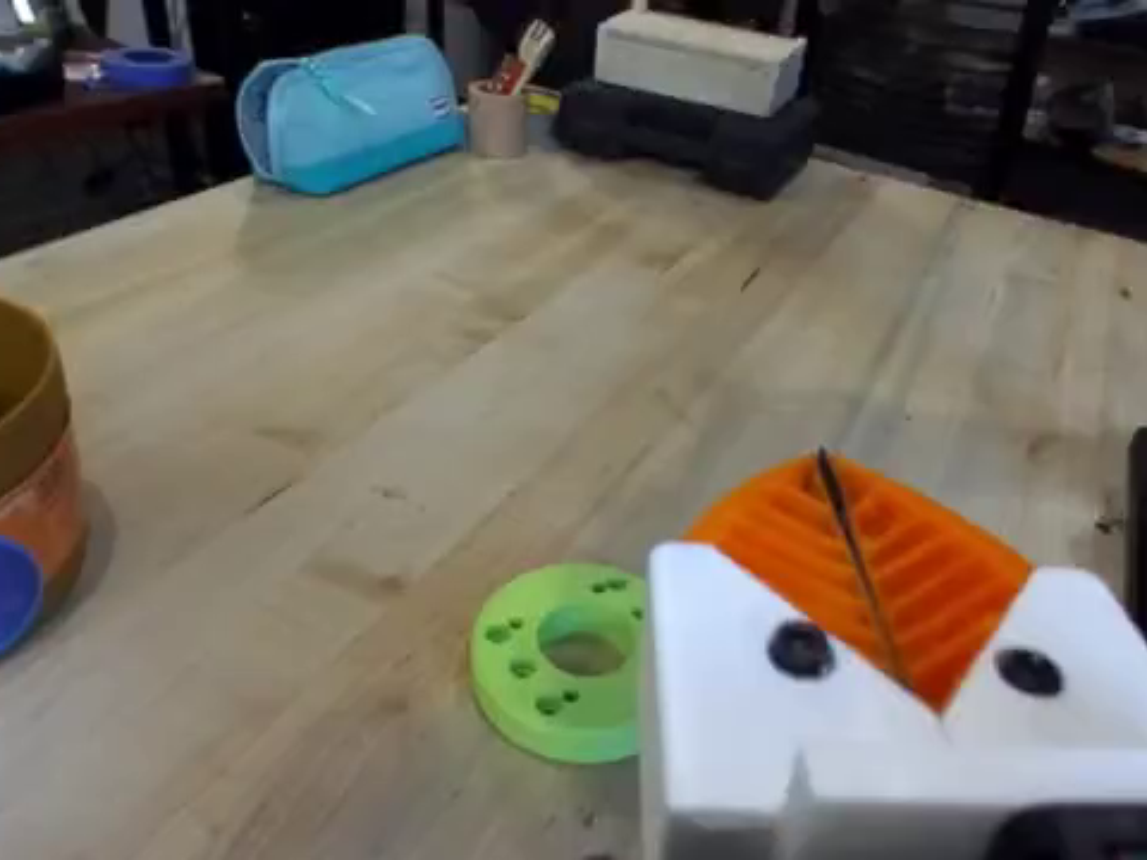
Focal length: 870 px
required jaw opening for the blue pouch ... 11.1 centimeters.
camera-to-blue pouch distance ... 73.7 centimeters.
